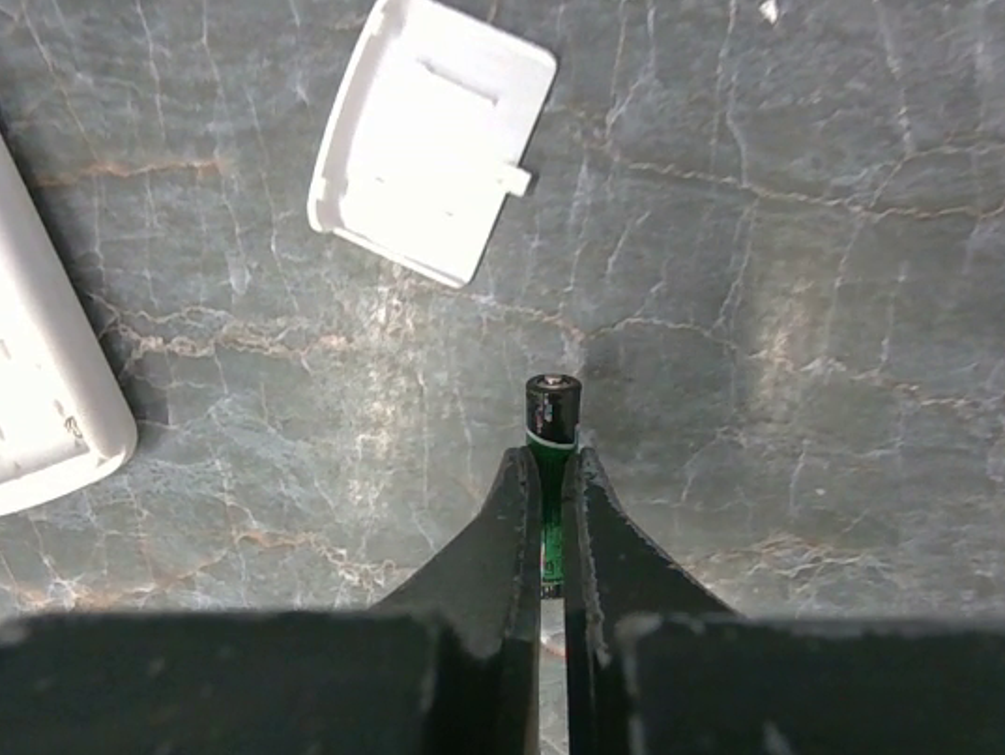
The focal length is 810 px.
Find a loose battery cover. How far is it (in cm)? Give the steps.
Position in the image: (433, 132)
Edges: (384, 255), (482, 24)
Size in the image = √((482 − 384)² + (255 − 24)²) = 251 px
Actual size ≈ 4.9 cm
Depth = focal length × actual size ÷ size in the image = 810 × 4.9 ÷ 251 = 15.8 cm
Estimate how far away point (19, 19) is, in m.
0.167
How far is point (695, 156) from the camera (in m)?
0.155
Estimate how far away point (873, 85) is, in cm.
14.8
